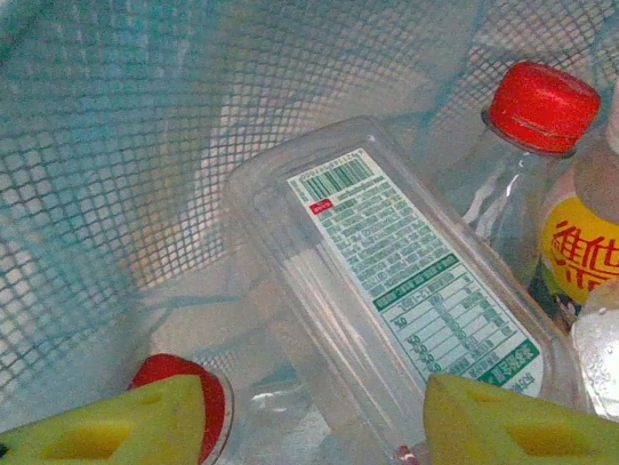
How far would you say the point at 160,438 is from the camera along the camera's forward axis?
0.224 feet

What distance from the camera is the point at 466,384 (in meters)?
0.083

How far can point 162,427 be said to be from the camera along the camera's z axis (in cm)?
7.0

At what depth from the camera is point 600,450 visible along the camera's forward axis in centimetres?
6.2

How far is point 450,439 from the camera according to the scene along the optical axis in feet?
0.259

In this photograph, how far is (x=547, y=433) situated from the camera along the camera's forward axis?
0.233ft

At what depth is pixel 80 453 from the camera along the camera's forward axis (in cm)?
7.1

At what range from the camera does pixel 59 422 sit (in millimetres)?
70
